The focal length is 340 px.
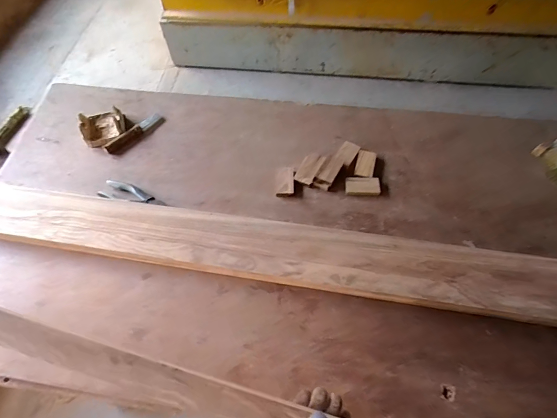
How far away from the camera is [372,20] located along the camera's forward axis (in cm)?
186.1

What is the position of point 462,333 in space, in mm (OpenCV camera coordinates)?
(356, 241, 667)

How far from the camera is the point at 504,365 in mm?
638

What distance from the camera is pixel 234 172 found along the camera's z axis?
86.0 centimetres

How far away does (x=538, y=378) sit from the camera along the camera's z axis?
24.60 inches

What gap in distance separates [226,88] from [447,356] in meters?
1.95

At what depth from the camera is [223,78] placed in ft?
7.05

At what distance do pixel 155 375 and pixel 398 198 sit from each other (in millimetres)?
653

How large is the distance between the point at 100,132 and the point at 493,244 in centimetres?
104.6

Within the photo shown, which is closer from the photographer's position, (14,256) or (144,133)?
(14,256)

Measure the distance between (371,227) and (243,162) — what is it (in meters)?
0.36

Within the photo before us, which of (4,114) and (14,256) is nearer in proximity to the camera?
(14,256)

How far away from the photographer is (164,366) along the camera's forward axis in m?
0.47

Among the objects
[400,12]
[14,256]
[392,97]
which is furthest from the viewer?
[392,97]

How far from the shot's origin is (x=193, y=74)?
7.026 feet

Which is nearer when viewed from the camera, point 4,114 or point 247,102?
point 247,102

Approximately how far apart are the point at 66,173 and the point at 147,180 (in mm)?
219

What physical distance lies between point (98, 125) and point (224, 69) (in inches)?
54.27

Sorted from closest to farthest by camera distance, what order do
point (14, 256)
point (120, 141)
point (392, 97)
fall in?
point (14, 256), point (120, 141), point (392, 97)

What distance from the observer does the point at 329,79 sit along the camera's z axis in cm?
216.9

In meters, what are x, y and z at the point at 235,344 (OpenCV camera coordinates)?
(-0.085, 0.267, 0.658)

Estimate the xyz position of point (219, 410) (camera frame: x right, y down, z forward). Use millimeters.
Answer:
(-81, 274, 456)

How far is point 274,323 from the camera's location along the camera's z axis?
2.263 feet
